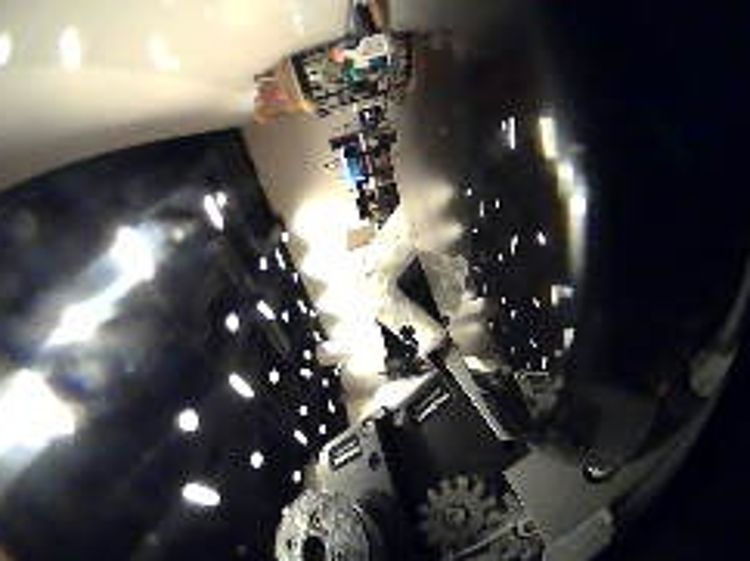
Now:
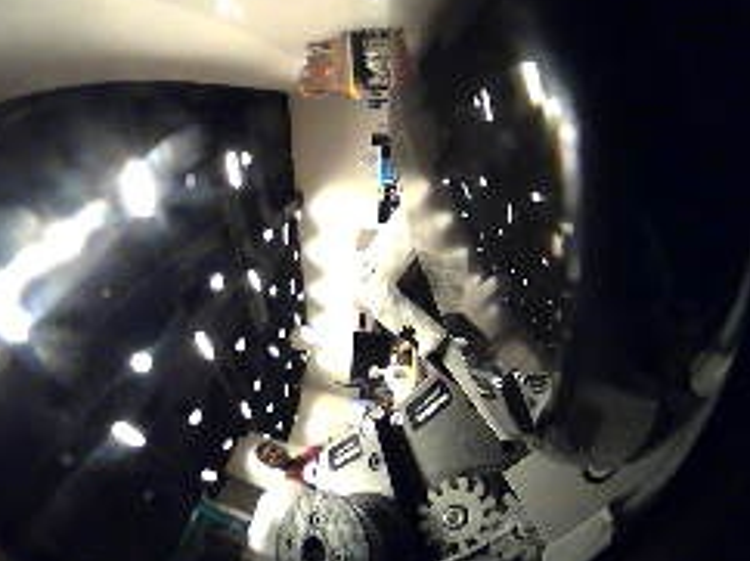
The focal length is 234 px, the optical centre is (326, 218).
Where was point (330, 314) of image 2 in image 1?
[346, 322]
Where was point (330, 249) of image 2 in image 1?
[324, 261]
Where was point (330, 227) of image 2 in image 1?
[318, 240]
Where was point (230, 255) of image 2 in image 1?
[236, 294]
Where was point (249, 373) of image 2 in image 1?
[291, 401]
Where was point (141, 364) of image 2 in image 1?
[188, 422]
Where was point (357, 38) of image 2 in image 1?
[298, 60]
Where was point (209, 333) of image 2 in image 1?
[241, 373]
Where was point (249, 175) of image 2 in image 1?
[229, 213]
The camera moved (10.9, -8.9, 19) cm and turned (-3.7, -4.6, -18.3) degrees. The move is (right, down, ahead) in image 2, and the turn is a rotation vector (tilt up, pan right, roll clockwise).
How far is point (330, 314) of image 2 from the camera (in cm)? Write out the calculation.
Same point in image 1: (346, 322)
Lens distortion: small
With the camera's turn undone = (346, 322) rotated by (3.7, 4.6, 18.3) degrees = (333, 309)
Disparity in y = 309 - 314 = -5 px, too small to triangulate
Depth by eye ~ 664.5 cm
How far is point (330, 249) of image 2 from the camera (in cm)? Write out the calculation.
Same point in image 1: (324, 261)
Lens distortion: small
With the camera's turn undone = (324, 261) rotated by (3.7, 4.6, 18.3) degrees = (332, 246)
Disparity in y = 246 - 249 = -3 px, too small to triangulate
Depth by eye ~ 630.3 cm
